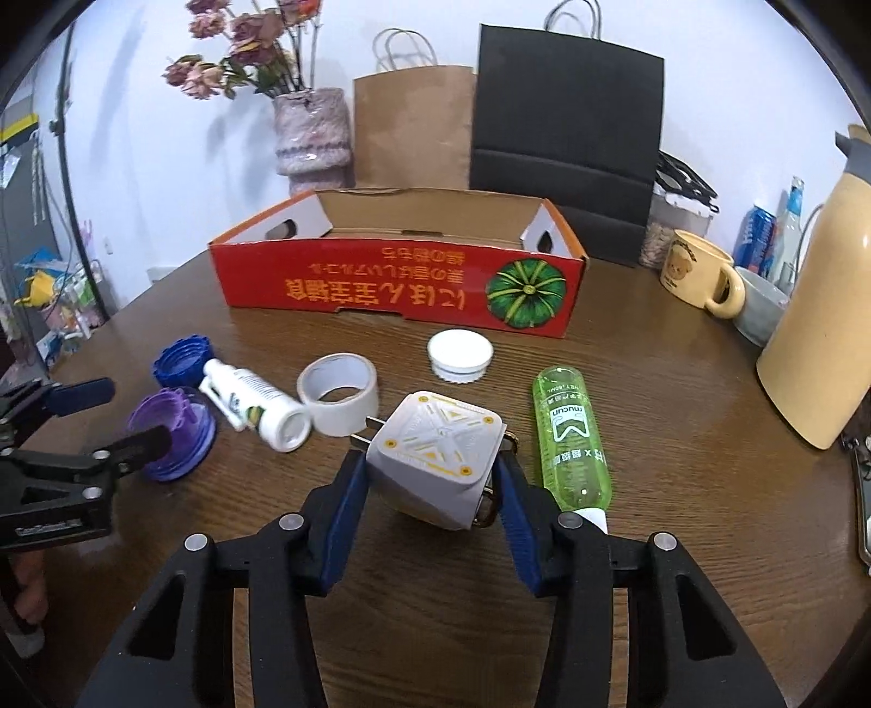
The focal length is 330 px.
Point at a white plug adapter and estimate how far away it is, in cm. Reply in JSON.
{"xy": [436, 458], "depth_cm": 10.8}
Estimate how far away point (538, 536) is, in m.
0.070
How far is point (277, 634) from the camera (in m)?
0.039
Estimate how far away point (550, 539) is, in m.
0.069
